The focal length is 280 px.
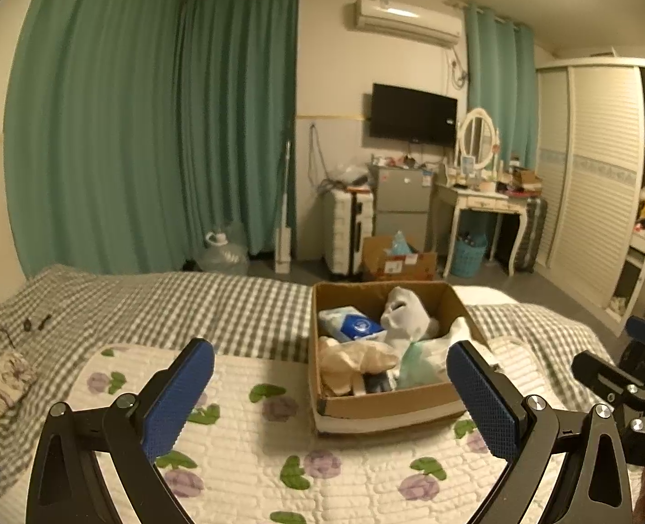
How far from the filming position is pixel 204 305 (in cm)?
49.0

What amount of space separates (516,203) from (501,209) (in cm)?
17.8

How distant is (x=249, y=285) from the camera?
55.1 cm

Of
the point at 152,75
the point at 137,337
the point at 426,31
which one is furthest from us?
the point at 426,31

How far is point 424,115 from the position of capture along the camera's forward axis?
1.83 m

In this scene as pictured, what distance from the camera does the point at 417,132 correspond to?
1.88m

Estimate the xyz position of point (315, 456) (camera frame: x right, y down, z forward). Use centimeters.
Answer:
(-1.0, 22.6, 26.8)

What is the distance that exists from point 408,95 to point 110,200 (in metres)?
2.04

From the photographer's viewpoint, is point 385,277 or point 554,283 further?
point 554,283

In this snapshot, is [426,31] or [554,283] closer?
[426,31]

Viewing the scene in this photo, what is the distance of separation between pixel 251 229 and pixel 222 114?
3.105 ft

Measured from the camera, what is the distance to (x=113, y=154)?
40.32 inches

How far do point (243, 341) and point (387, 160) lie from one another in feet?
5.77

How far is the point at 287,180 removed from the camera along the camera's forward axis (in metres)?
2.05

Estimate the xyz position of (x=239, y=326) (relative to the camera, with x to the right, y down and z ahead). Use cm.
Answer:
(-13.9, 10.8, 44.6)

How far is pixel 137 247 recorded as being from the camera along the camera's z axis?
1.31 metres

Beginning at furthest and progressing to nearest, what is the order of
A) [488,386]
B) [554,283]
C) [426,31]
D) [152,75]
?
1. [554,283]
2. [426,31]
3. [152,75]
4. [488,386]

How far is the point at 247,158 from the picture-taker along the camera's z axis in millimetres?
1947

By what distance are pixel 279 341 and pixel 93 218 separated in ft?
3.64

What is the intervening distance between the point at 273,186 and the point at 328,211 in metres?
0.52

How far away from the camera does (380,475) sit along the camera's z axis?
24.8 cm

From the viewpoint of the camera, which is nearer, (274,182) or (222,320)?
(222,320)

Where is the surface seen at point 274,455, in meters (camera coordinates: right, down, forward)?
(-0.057, 0.223, 0.265)
